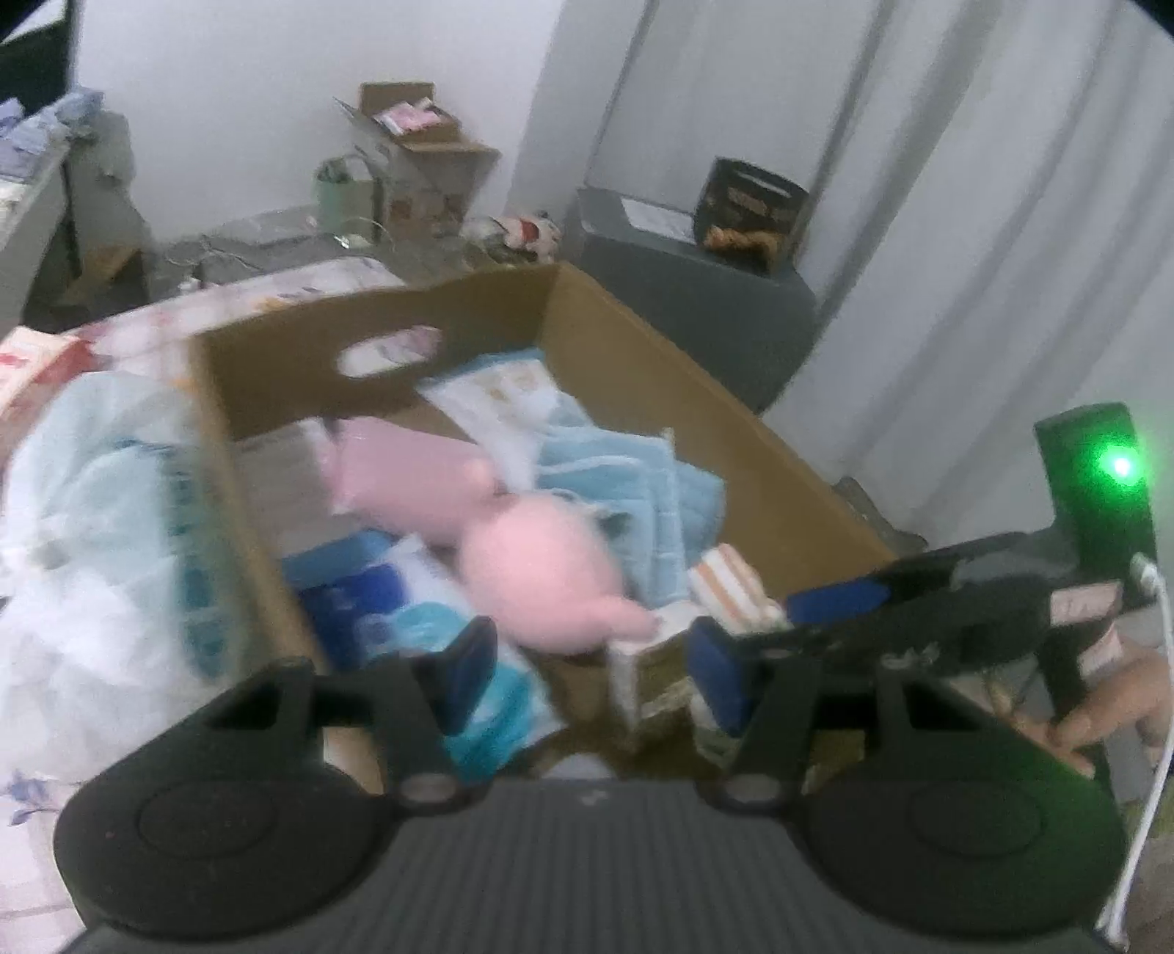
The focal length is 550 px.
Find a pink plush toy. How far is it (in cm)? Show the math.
Position in the image: (536, 564)
Edge pixels: (498, 511), (589, 649)
Size in the image = sqrt((589 - 498)^2 + (649 - 511)^2) = 165 px
Actual size ≈ 8.3 cm
Distance from the camera = focal length * actual size / size in the image = 550 * 8.3 / 165 = 27.7 cm
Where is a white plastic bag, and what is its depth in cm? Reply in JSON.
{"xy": [144, 571], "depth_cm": 16.6}
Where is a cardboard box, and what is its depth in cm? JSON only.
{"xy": [266, 372], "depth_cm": 30.0}
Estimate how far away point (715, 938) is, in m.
0.04
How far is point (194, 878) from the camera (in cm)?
3.5
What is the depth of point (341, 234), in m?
1.42
